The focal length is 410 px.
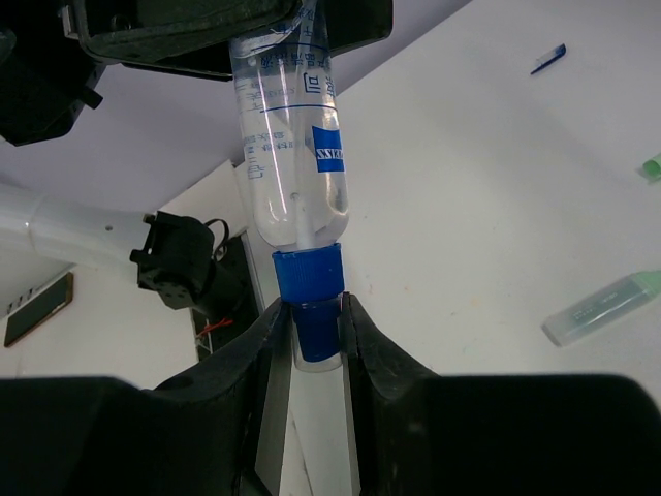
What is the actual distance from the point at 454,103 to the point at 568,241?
24.6 centimetres

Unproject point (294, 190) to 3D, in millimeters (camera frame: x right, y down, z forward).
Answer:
(-12, -19, 129)

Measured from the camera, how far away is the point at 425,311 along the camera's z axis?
0.402 meters

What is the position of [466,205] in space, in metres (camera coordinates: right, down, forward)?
(0.144, -0.050, 0.439)

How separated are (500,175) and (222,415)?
44.3 cm

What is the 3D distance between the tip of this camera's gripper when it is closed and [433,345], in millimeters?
261

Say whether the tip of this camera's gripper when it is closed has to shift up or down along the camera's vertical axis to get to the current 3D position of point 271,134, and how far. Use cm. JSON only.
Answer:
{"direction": "up", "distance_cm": 5.5}

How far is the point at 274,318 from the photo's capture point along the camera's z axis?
0.378 feet

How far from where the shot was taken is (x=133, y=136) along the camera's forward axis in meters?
0.640

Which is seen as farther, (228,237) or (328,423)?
(228,237)

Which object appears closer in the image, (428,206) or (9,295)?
(428,206)

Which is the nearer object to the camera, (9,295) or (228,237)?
(228,237)

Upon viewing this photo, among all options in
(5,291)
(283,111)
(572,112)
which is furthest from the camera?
(5,291)

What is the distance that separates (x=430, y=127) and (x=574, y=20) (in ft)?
0.700

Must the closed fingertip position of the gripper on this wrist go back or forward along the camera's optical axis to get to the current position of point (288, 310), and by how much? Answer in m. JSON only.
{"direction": "back", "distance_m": 0.020}

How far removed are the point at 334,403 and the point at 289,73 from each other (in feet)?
1.125

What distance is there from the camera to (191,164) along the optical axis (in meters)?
0.702

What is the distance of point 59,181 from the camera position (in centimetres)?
65.3

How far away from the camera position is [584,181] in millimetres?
387

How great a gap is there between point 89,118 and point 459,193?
540mm

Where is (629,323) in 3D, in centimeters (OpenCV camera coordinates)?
(23.0, 5.6, 31.2)

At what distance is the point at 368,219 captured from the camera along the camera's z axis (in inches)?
19.60

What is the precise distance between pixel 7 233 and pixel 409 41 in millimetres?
611

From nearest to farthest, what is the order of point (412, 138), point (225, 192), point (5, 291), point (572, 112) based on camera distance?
1. point (572, 112)
2. point (412, 138)
3. point (225, 192)
4. point (5, 291)

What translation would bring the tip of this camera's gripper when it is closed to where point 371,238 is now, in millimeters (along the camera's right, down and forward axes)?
(51, -34, 331)

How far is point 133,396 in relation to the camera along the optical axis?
0.035m

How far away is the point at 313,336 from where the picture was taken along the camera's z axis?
0.436 feet
